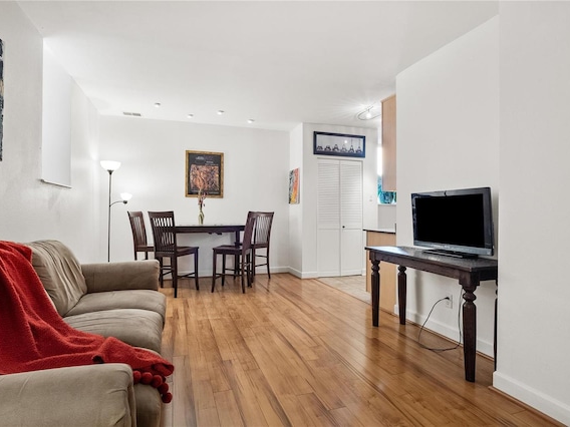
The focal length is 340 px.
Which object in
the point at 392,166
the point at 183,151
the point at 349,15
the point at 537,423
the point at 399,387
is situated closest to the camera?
the point at 537,423

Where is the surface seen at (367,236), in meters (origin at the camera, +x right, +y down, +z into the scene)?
(1.00, 0.27, 4.07)

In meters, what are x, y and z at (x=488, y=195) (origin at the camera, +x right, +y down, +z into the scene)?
(1.36, -0.12, 2.26)

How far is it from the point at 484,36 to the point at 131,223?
14.2 feet

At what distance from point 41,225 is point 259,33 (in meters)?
2.38

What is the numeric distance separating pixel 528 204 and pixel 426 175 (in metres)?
1.22

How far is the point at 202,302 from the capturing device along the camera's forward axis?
394 centimetres

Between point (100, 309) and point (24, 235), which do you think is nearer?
point (100, 309)

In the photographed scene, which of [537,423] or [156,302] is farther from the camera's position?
[156,302]

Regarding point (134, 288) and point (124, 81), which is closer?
point (134, 288)

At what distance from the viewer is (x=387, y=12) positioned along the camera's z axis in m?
2.37

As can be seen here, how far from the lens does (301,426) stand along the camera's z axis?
1.62 metres

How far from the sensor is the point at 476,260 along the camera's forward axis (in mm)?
2291

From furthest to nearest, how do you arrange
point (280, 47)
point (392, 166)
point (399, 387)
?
point (392, 166) → point (280, 47) → point (399, 387)

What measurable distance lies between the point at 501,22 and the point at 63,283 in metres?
3.11

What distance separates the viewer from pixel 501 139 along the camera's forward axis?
202cm

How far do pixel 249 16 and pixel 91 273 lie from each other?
2235 millimetres

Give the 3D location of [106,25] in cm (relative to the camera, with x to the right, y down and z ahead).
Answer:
(-137, -144, 258)

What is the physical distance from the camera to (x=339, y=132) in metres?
5.54

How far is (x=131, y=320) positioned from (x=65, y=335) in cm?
37

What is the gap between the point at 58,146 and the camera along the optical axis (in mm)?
3238

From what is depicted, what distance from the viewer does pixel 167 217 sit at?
4199mm

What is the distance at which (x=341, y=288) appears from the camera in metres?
4.64
